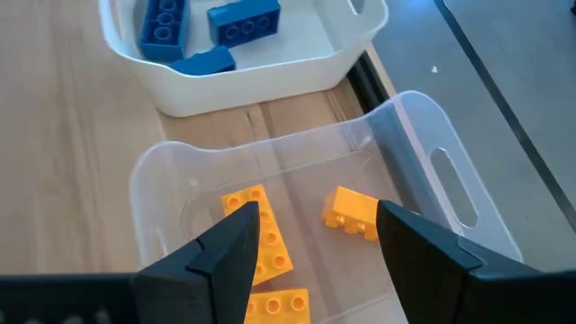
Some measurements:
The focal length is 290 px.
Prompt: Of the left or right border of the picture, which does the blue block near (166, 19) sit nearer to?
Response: left

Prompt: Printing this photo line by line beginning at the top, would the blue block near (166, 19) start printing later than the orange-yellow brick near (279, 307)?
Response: no

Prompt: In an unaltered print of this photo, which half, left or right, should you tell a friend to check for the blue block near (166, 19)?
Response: left

